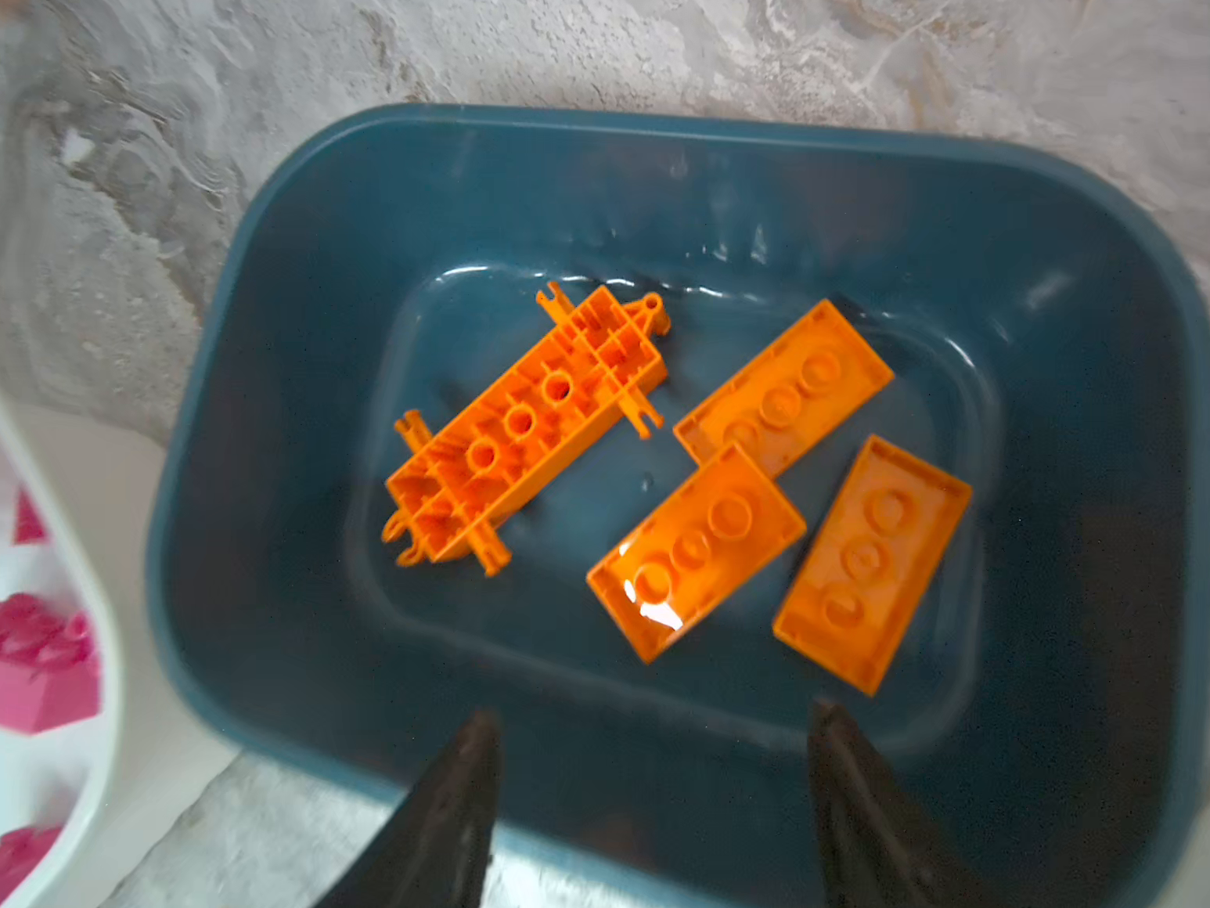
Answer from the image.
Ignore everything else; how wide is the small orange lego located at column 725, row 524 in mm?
33mm
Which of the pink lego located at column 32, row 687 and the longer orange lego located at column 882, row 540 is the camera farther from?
the pink lego
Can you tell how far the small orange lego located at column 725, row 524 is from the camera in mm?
157mm
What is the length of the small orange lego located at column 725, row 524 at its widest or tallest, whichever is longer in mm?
62mm
